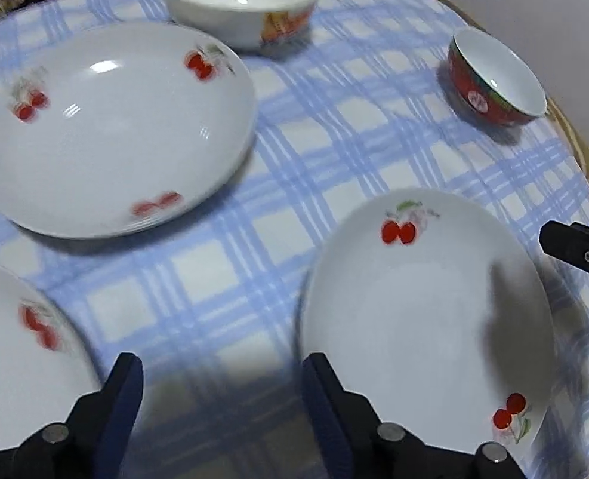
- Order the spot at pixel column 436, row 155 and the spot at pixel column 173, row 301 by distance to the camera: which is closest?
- The spot at pixel column 173, row 301
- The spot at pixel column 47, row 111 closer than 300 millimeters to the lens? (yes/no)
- Yes
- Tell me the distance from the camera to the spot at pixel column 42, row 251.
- 177 millimeters
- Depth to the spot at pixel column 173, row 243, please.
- 198 millimeters
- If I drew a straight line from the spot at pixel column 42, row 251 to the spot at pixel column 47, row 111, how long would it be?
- 116 millimeters
